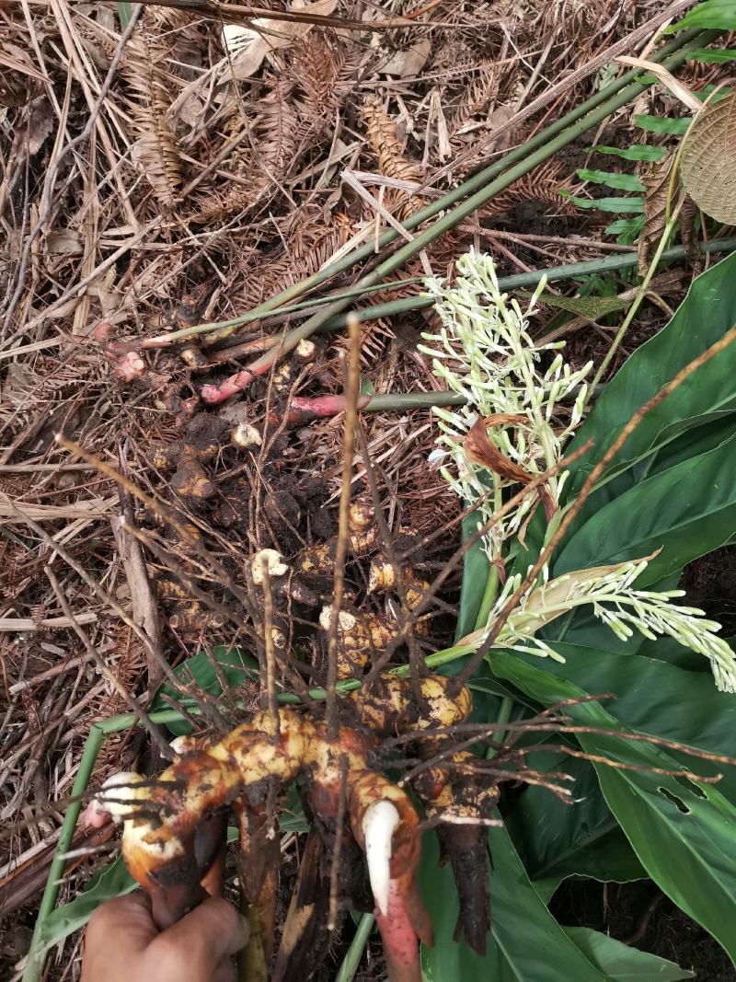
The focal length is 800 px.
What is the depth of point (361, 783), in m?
0.492
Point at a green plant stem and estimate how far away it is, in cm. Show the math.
Location: (489, 172)
Edges: (188, 333), (718, 30)
Size in pixels = √((718 − 188)² + (333 − 30)²) = 610 px
Physical size ≈ 52.5 cm
Distance = focal length × physical size / size in pixels = 800 × 52.5 / 610 = 68.9 cm
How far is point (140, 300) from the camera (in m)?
0.771
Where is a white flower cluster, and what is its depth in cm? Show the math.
Location: (499, 386)
Edges: (475, 253), (519, 527)
Size in pixels = √((519 − 475)² + (527 − 253)²) = 278 px
Physical size ≈ 20.3 cm
Distance = focal length × physical size / size in pixels = 800 × 20.3 / 278 = 58.4 cm
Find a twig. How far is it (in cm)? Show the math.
Location: (343, 522)
Edges: (328, 736), (355, 321)
Size in pixels = √((355 − 328)² + (736 − 321)²) = 416 px
Physical size ≈ 19.3 cm
Distance = focal length × physical size / size in pixels = 800 × 19.3 / 416 = 37.1 cm
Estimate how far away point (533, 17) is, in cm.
76.3
